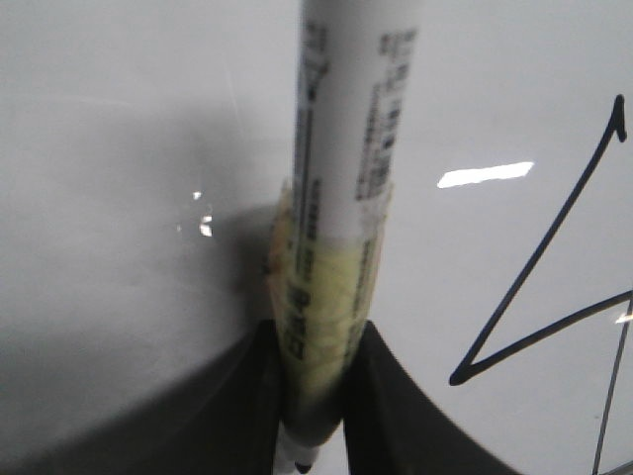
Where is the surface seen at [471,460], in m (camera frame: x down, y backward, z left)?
(0.032, -0.065, -0.020)

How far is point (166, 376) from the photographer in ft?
0.388

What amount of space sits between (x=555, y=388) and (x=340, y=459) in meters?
0.086

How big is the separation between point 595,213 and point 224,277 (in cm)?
13.0

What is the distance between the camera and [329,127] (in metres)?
0.068

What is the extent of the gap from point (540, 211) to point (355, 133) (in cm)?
11.4

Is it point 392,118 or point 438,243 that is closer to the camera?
point 392,118

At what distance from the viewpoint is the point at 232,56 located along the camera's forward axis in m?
0.111

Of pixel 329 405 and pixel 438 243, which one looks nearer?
pixel 329 405

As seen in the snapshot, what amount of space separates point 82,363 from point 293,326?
0.051 m

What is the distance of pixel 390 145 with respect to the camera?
0.073m

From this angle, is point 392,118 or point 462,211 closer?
point 392,118

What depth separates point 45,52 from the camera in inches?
3.80

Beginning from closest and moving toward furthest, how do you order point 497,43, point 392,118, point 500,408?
point 392,118 → point 497,43 → point 500,408

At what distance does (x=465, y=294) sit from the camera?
0.500 feet

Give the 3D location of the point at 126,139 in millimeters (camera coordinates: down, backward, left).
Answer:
(-17, -105, 41)

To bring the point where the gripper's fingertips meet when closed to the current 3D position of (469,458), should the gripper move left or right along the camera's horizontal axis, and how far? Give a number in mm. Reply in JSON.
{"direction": "right", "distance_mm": 21}

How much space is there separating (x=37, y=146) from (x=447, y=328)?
121 mm

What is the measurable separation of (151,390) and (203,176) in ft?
0.172

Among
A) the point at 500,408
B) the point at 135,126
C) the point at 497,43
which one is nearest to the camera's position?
the point at 135,126

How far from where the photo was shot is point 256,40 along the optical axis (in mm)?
112

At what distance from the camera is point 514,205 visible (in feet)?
0.506

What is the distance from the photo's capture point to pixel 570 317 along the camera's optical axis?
17.4cm

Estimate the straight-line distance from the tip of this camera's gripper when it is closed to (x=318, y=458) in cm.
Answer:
4.4

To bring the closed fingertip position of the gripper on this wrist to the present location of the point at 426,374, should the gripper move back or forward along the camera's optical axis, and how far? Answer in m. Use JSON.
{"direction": "forward", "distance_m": 0.036}

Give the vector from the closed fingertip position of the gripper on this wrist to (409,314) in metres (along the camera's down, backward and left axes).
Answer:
(-0.004, -0.029, -0.028)

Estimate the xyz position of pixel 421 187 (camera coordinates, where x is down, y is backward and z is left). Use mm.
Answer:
(-9, -139, -30)
